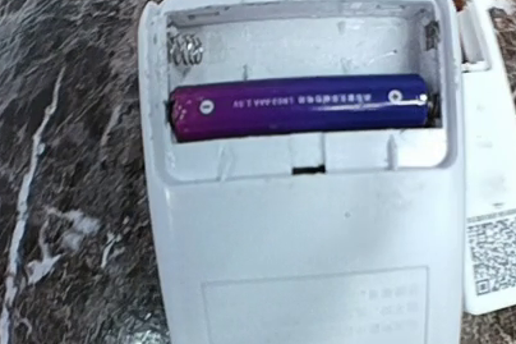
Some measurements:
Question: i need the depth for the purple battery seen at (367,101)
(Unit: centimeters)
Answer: 7.2 cm

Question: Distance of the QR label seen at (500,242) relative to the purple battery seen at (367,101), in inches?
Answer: 3.9 in

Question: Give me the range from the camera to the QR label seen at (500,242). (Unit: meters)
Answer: 0.148 m

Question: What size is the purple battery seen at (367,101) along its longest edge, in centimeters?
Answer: 4.4 cm

